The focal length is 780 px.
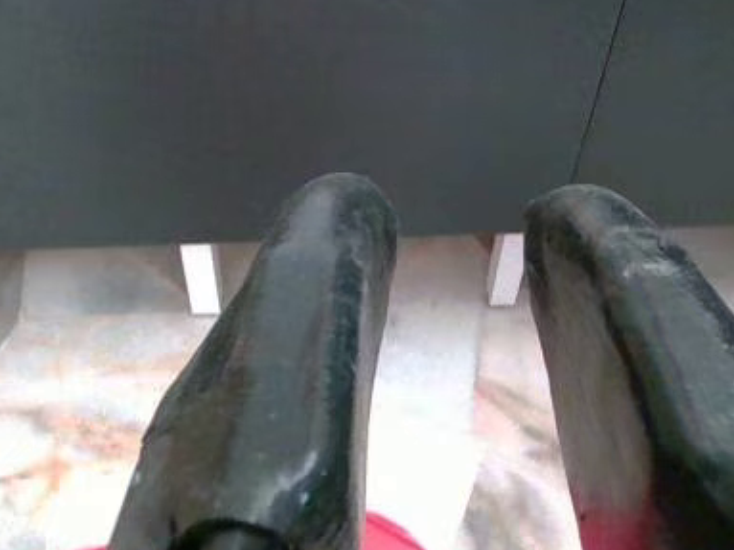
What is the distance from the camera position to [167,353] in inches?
40.02

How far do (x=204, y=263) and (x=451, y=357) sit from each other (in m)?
0.342

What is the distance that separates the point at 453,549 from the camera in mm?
852

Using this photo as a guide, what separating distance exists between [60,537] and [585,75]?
71.5cm

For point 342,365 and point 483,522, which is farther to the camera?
point 483,522

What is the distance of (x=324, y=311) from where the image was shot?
0.066m

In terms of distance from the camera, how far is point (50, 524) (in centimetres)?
85.8

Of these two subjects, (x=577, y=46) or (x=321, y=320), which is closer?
(x=321, y=320)

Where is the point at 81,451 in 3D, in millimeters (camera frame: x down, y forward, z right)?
(198, 916, -321)

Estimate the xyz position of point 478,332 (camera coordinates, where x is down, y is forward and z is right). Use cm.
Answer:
(7.8, 105.7, 15.4)

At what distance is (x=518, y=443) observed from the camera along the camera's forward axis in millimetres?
938

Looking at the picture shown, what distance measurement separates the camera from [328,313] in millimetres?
66

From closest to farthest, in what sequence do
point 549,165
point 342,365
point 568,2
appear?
point 342,365 → point 568,2 → point 549,165

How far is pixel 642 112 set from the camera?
2.531 feet

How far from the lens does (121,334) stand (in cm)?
103.7

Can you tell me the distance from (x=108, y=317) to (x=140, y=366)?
10.1 cm

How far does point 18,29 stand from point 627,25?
0.538 m

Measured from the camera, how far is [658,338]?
2.44 inches

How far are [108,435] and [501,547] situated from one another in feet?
1.524

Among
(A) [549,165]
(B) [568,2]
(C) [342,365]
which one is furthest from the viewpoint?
(A) [549,165]

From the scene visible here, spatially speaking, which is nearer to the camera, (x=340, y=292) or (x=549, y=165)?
(x=340, y=292)

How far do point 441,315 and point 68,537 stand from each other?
1.711 feet

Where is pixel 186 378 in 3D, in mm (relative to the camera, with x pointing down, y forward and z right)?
(9, 67, -15)
